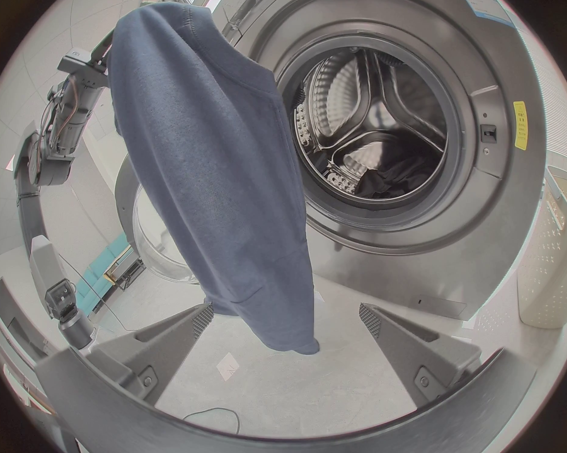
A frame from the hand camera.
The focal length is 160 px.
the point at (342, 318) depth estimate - 44.4 cm.
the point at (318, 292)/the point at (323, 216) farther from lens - The point at (318, 292).
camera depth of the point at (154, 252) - 36.0 cm.
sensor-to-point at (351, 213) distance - 32.9 cm.
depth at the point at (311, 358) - 38.1 cm.
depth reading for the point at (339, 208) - 34.2 cm.
